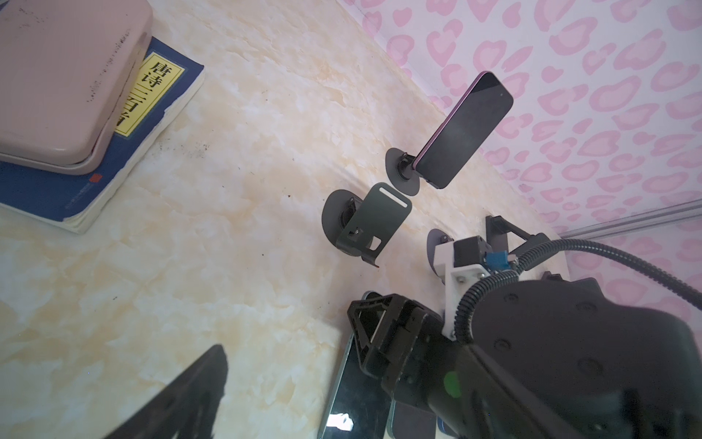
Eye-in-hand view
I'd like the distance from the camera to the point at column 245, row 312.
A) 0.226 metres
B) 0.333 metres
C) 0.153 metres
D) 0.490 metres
A
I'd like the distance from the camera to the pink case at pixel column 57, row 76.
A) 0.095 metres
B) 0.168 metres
B
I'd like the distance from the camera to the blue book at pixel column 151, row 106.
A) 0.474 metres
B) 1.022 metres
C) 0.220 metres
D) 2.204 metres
C
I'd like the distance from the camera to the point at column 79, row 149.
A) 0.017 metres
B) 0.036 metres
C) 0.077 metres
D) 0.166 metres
D
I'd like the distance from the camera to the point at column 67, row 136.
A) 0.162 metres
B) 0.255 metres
A
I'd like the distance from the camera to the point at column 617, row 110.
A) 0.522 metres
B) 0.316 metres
A
